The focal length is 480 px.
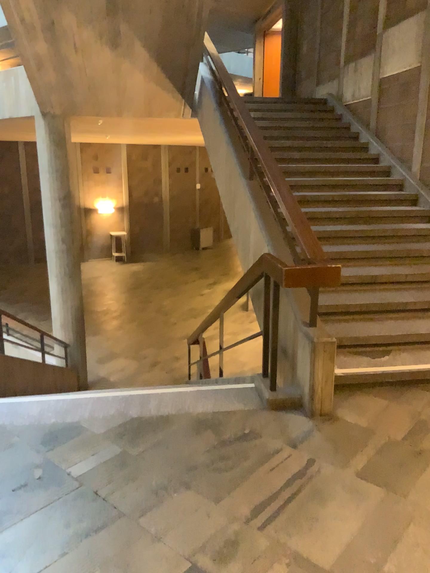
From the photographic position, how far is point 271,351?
3225 mm

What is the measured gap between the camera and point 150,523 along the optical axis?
2.03 meters

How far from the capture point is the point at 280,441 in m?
2.63

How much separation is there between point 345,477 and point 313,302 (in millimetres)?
1167

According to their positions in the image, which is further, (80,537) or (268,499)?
(268,499)

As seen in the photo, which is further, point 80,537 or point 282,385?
point 282,385

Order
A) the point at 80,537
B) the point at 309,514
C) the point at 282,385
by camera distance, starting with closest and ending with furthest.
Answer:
the point at 80,537
the point at 309,514
the point at 282,385

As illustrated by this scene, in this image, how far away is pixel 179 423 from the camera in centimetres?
280

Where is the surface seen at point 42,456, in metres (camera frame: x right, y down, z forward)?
(-0.89, 0.91, 2.47)

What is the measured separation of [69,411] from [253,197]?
2377 millimetres

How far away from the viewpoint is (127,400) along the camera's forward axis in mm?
3033

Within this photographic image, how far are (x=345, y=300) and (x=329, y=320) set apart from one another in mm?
222

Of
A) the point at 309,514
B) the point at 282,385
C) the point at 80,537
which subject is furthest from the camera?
the point at 282,385

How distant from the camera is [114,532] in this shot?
1976 mm

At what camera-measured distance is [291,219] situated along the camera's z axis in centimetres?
329

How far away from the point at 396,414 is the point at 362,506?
92cm

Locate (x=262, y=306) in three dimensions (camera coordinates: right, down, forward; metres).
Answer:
(0.38, 0.21, 3.80)

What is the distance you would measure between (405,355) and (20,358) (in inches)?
135

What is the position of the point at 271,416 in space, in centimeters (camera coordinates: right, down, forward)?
(34, 81, 286)

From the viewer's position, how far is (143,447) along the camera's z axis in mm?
2564

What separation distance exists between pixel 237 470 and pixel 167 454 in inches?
14.9

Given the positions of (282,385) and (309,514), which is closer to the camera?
(309,514)

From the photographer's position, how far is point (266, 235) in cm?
396
